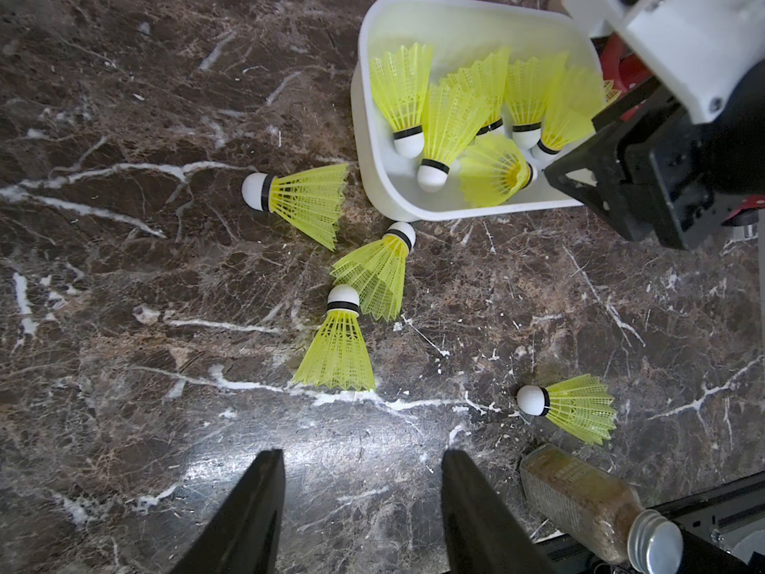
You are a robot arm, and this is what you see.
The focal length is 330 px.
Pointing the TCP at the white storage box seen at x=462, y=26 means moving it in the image up.
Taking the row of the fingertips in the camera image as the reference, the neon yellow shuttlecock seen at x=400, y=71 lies above it.
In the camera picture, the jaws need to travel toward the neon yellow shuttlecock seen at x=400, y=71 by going up.
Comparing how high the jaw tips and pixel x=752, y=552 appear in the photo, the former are higher.
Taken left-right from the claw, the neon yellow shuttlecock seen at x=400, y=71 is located 3.1 cm right.
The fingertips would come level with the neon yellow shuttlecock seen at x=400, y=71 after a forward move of 24.2 cm.
